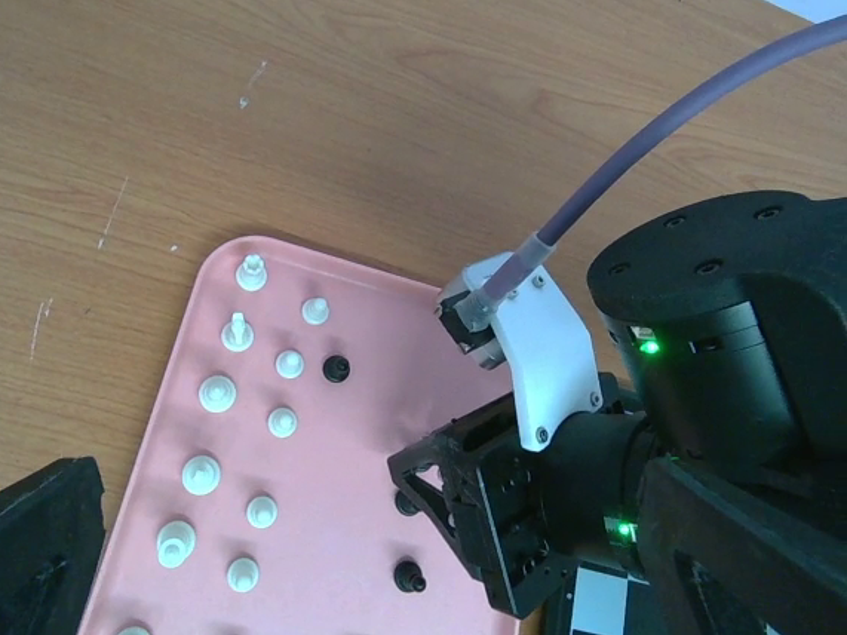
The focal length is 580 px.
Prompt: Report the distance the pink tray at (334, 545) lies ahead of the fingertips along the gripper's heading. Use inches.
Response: 6.0 inches

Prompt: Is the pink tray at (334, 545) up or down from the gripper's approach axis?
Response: down

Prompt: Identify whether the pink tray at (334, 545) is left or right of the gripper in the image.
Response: left

